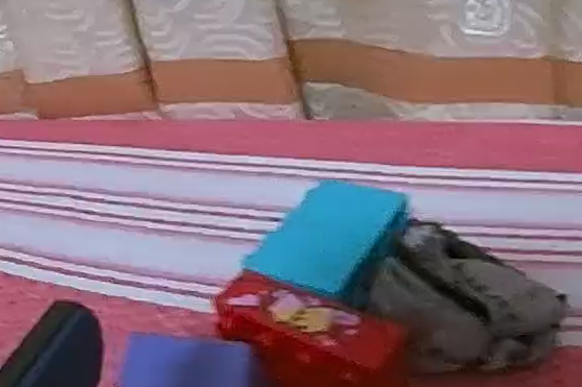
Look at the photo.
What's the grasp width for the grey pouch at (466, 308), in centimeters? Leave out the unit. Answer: 4.5
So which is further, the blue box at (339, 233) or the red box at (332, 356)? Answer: blue box
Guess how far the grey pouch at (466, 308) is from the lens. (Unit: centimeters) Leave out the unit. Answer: 19.7
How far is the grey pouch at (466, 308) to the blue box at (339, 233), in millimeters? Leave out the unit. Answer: 58
